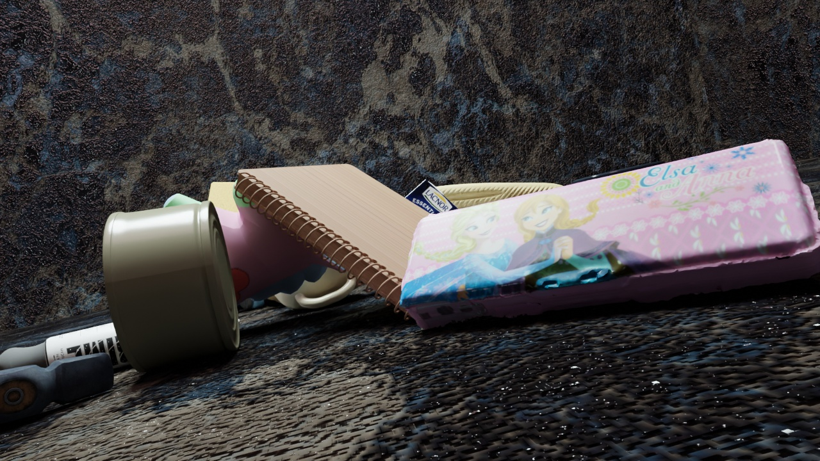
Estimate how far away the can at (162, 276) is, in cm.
47.3
